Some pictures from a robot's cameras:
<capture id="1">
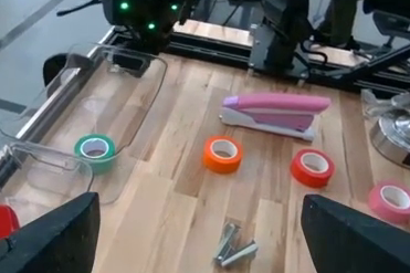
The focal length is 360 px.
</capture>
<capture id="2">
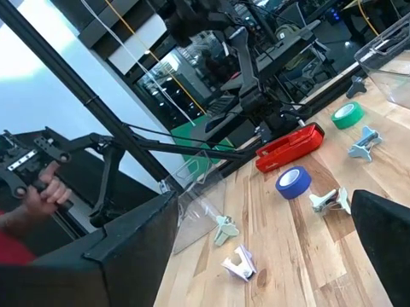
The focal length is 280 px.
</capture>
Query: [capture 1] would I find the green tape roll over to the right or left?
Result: left
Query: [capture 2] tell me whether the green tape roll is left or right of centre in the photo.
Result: right
